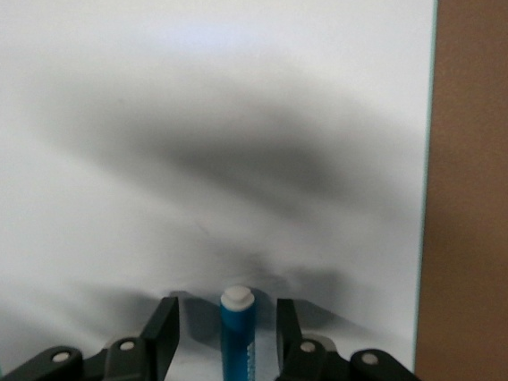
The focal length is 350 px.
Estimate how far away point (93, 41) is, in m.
0.138
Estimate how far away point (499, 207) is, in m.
0.148
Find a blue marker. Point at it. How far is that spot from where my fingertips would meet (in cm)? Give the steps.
Where the fingertips would meet: at (229, 318), depth ≈ 16.4 cm
Blue marker: at (235, 348), depth ≈ 15.3 cm
Ahead = object depth - fingertip depth = 15.3 - 16.4 = -1.1 cm
Right of the fingertips ≈ 0.3 cm
Down from the fingertips ≈ 0.9 cm
Straight-line distance = √(ahead² + right² + down²) = √((-1.1)² + 0.3² + 0.9²) = 1.5 cm
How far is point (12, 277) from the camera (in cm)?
16.6
